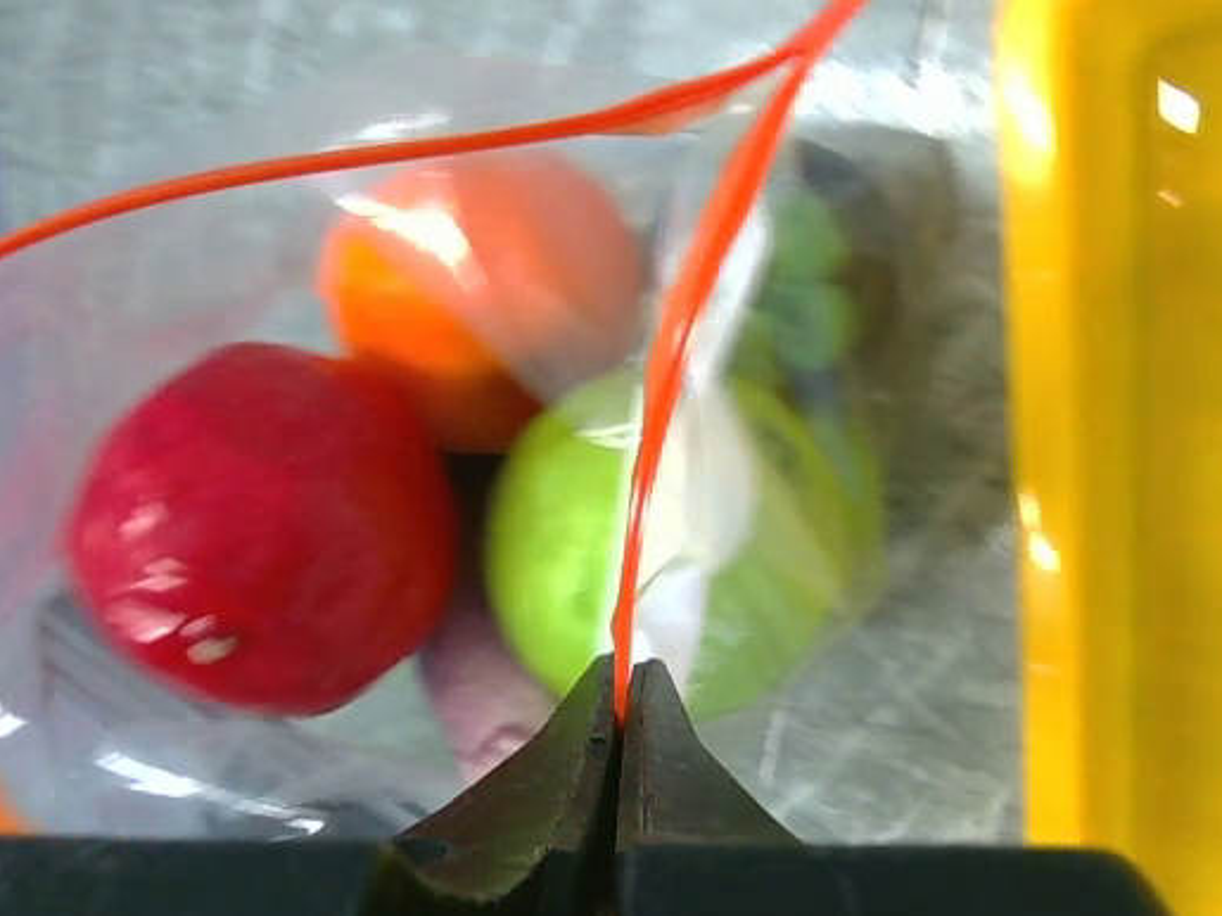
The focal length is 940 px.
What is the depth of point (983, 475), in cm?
26.1
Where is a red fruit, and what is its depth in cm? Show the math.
Pixel: (259, 535)
Opposite edges: (98, 451), (442, 607)
Span in the image = √((442 - 98)² + (607 - 451)²) = 378 px
True span ≈ 7.0 cm
Distance = focal length · true span / span in the image = 940 · 7.0 / 378 = 17.4 cm
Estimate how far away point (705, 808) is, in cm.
8.6
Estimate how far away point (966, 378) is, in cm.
25.5
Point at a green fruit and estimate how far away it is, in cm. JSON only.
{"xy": [556, 509], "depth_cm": 18.5}
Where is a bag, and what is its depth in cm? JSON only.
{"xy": [293, 461], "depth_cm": 17.1}
